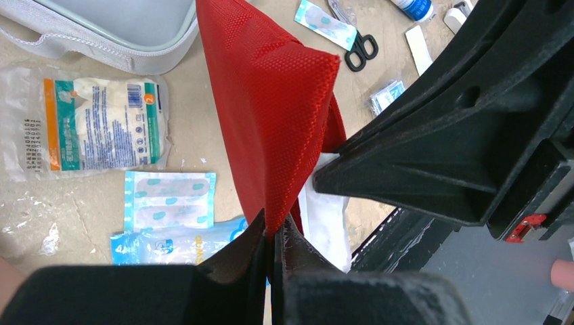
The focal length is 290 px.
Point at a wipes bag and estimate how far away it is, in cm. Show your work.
Position in the image: (84, 128)
Endpoints: (84, 75), (84, 175)
Size in the image = 175 - 75 = 100 px
Physical size: about 9.1 cm
Depth = focal length * physical size / size in the image = 290 * 9.1 / 100 = 26.4 cm
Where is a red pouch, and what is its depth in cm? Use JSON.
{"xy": [271, 74], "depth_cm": 8.7}
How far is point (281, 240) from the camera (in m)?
0.101
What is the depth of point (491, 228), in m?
0.128
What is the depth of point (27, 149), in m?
0.244
